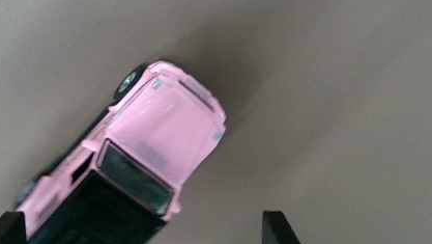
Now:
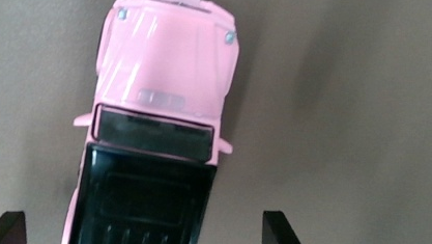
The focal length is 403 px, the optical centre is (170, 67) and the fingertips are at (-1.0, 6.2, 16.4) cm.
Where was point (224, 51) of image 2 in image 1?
[209, 143]
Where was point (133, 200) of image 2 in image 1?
[101, 221]
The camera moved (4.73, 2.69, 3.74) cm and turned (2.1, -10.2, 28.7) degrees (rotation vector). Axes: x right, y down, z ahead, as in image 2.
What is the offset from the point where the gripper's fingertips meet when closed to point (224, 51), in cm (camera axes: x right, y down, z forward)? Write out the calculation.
Same point in image 1: (209, 143)
Lens distortion: small
Without the rotation = (209, 143) rotated by (-2.1, 10.2, -28.7) degrees = (319, 114)
Disparity in x = 319 - 224 = 95 px
Pixels from centre = 319 - 170 = 149 px
Depth = (focal length · move right - pixels from centre · move ahead) / disparity = (403 · 4.73 - 149 · 3.74) / 95 = (1906.19 - 557.26) / 95 = 1348.93 / 95 = 14.2 cm
Right of the camera = (x - centre x) · depth / focal length = (224 - 170) · 14.2 / 403 = 1.9 cm
Down from the camera = (y - centre y) · depth / focal length = (51 - 67) · 14.2 / 403 = -0.6 cm
Offset = (right, down, depth) - fingertips = (1.9, -0.6, 14.2) - (-1.0, 6.2, 16.4) = (2.9, -6.8, -2.2) cm
Between the fingers? no
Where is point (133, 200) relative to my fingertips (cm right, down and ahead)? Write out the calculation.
Same point in image 1: (101, 221)
Lens distortion: small
Without the rotation = (101, 221) rotated by (-2.1, 10.2, -28.7) degrees = (257, 235)
Disparity in x = 257 - 133 = 124 px
Pixels from centre = 257 - 170 = 87 px
Depth = (focal length · move right - pixels from centre · move ahead) / disparity = (403 · 4.73 - 87 · 3.74) / 124 = (1906.19 - 325.38) / 124 = 1580.81 / 124 = 12.7 cm
Right of the camera = (x - centre x) · depth / focal length = (133 - 170) · 12.7 / 403 = -1.2 cm
Down from the camera = (y - centre y) · depth / focal length = (200 - 67) · 12.7 / 403 = 4.2 cm
Offset = (right, down, depth) - fingertips = (-1.2, 4.2, 12.7) - (-1.0, 6.2, 16.4) = (-0.2, -2.0, -3.7) cm
Between the fingers? no
